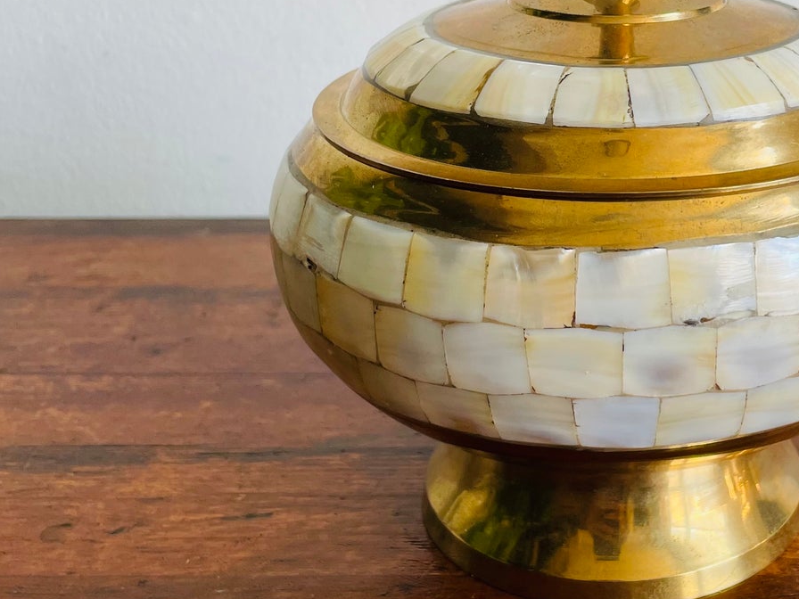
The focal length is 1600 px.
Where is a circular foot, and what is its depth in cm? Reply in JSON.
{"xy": [616, 522], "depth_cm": 31.4}
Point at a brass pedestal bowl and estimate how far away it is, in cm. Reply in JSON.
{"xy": [614, 258], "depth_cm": 27.2}
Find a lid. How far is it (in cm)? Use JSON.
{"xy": [614, 75], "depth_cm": 28.8}
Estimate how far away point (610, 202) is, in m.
0.275
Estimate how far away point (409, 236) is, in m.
0.284
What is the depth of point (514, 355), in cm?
27.8
